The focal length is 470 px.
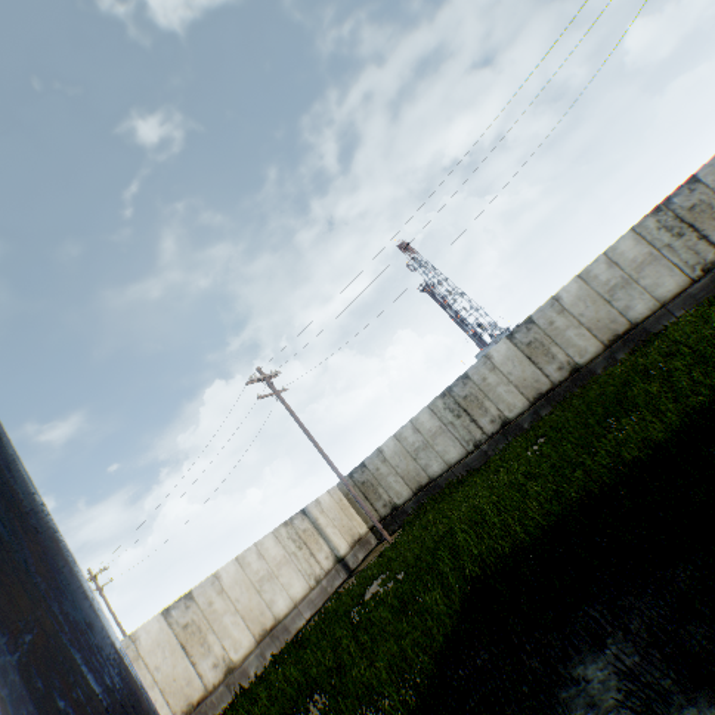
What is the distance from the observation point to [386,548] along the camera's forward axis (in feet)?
62.2

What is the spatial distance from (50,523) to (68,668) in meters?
0.28

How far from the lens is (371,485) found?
983 inches

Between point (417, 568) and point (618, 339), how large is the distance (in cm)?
1253

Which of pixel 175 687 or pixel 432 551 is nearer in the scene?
pixel 432 551

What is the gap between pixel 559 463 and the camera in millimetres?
11095

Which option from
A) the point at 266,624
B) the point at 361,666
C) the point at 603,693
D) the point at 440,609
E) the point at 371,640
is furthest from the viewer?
the point at 266,624

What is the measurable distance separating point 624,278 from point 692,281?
2.11 metres

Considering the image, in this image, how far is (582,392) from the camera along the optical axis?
17432mm

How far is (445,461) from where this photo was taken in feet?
75.5

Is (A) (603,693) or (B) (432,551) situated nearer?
(A) (603,693)

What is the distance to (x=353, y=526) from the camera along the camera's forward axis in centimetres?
2469

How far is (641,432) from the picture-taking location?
28.4 ft

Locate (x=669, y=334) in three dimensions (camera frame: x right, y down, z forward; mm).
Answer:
(9228, -692, 14662)

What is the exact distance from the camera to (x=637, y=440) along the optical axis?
29.5ft

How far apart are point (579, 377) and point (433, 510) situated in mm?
8049

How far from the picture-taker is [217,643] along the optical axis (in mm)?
16031

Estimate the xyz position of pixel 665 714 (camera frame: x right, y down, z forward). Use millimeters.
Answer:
(2296, 2670, 3765)

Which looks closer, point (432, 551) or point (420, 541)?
point (432, 551)

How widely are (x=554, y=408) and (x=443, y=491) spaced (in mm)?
6323

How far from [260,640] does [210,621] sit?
82.3 inches

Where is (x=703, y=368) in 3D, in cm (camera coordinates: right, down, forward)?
(674, 21, 971)

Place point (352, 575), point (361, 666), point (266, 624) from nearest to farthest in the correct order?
point (361, 666) < point (266, 624) < point (352, 575)
